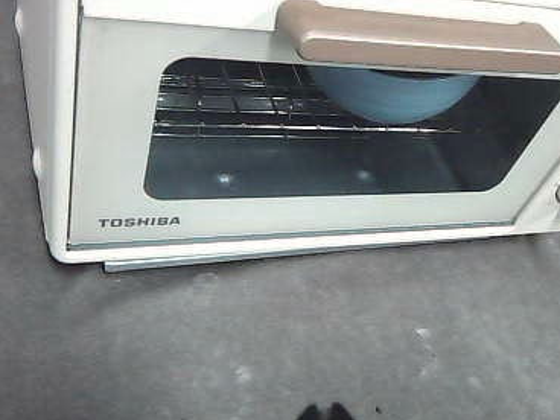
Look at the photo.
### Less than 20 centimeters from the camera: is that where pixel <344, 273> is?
No.

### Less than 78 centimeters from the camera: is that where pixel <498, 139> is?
Yes.

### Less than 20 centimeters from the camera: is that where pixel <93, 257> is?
No.

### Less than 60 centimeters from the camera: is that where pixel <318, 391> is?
Yes.

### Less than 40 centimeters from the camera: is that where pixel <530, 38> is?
Yes.

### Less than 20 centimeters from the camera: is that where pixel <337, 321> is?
No.

